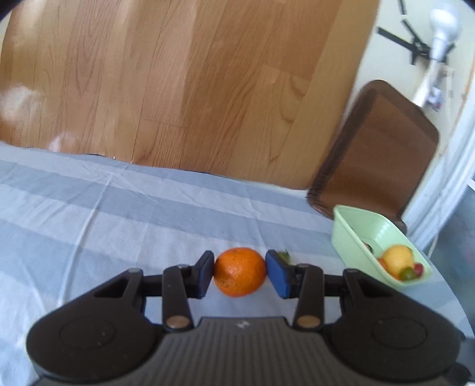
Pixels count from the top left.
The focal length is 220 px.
(1) open gripper how much for the orange mandarin located at (240, 272)? Report lengths in inches.
Solution: About 1.3 inches
(2) What's the depth of the orange mandarin located at (240, 272) in this frame? Report lengths in inches.
Solution: About 5.1 inches
(3) Estimate depth: the brown chair located at (377, 154). Report lengths in inches.
Solution: About 16.7 inches
